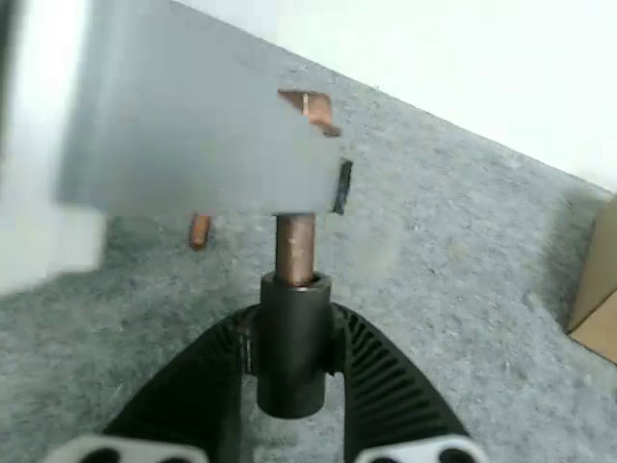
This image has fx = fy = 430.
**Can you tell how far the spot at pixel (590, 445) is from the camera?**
~21.5 cm.

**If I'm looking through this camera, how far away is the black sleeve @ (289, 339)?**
~11.4 cm.

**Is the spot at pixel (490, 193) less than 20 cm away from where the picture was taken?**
No.

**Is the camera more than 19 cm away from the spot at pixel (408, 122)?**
Yes.

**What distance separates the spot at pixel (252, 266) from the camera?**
~25.4 cm.

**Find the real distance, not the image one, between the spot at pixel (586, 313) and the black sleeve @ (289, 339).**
~21.3 cm.

